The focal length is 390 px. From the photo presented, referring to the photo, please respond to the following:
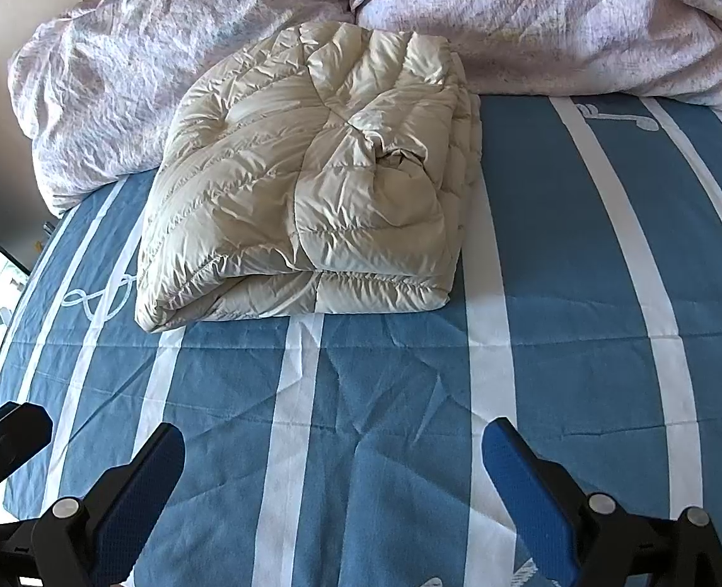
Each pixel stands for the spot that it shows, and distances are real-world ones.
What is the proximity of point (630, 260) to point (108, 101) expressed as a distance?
673 millimetres

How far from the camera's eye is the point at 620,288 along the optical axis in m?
0.231

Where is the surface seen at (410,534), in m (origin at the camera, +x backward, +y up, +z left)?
(-0.188, -0.135, -0.030)

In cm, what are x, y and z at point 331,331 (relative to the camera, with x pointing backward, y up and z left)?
(-27.6, -2.7, 2.1)

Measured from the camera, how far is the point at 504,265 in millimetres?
267

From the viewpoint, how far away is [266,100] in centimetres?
30.4

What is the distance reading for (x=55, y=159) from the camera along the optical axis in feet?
1.612

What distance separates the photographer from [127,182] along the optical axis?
0.533 metres

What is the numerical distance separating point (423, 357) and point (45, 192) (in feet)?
2.409

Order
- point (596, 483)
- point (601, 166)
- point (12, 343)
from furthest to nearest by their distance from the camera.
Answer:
point (12, 343) → point (601, 166) → point (596, 483)

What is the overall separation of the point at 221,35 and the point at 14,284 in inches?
36.00

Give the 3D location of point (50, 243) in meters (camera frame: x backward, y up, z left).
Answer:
(-0.536, 0.102, 0.557)

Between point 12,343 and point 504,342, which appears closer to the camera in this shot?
point 504,342

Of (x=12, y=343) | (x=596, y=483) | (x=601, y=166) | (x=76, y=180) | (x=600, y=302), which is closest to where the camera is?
(x=596, y=483)

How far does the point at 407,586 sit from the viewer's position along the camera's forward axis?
0.558ft

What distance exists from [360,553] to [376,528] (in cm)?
1.8

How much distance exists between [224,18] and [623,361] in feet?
1.734

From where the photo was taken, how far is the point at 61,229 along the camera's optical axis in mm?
544

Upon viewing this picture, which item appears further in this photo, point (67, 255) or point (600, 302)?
point (67, 255)

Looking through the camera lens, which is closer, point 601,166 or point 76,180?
point 601,166

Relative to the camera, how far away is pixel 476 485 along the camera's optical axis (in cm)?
19.4

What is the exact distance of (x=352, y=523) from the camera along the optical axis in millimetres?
199

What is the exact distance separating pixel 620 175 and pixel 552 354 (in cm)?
19.6
